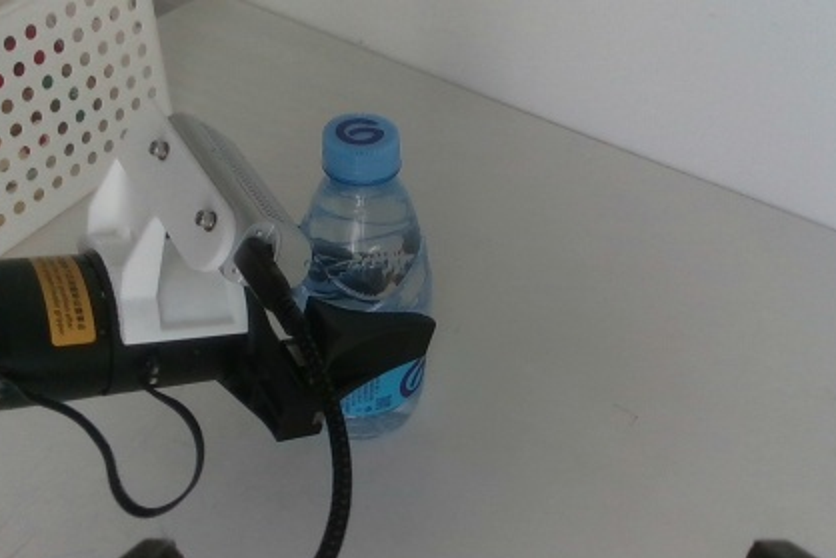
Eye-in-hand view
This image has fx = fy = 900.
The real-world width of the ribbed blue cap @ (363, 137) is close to 3 cm.
